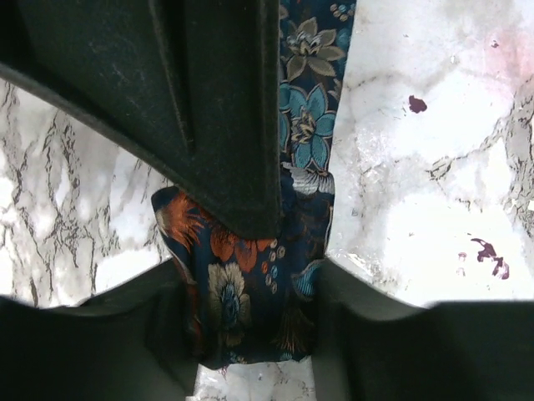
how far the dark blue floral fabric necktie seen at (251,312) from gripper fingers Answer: About 4.8 cm straight-line.
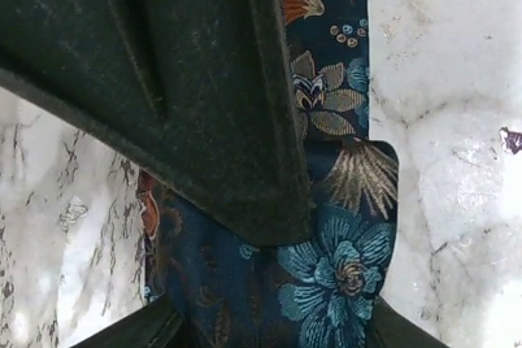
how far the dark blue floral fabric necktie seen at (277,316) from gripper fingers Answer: About 4.1 cm straight-line.
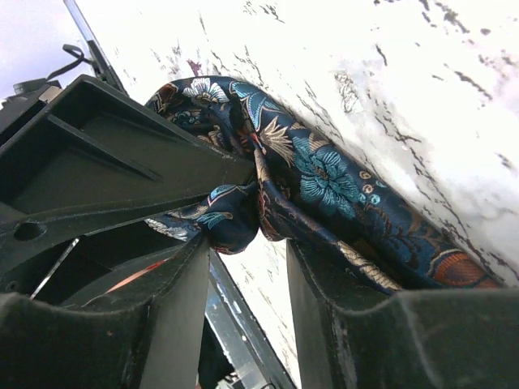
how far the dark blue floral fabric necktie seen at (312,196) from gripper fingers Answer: About 5.0 cm straight-line.
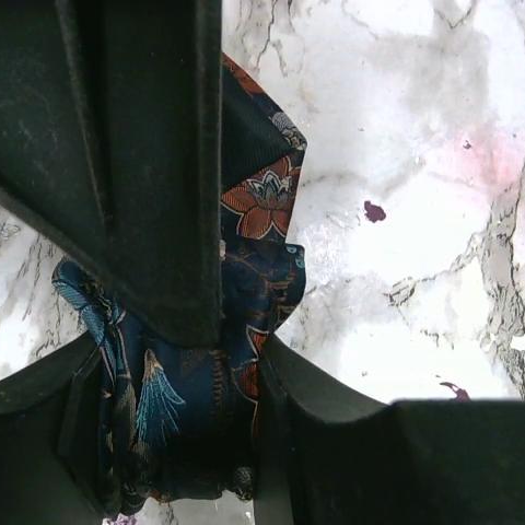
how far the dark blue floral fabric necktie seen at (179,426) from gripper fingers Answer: About 5.2 cm straight-line.
